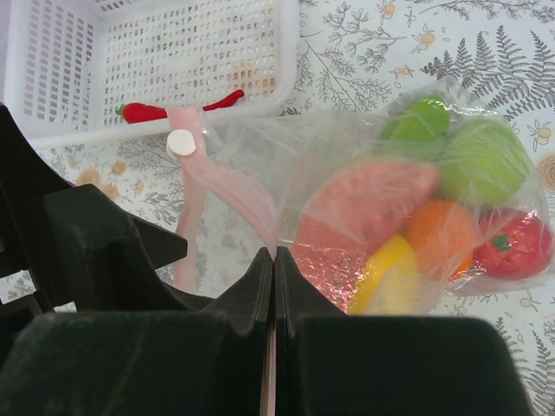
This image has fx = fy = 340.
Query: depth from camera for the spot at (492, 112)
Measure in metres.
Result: 0.346 m from the camera.
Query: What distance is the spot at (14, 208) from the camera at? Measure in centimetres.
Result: Depth: 14.1 cm.
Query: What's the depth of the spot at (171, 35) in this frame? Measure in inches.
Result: Its depth is about 18.4 in.
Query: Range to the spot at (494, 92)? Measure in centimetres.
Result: That's 34.8 cm.
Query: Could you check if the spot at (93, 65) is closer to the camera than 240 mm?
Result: Nope.
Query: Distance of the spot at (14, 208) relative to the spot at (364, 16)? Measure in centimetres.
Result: Somewhere around 40.3 cm.
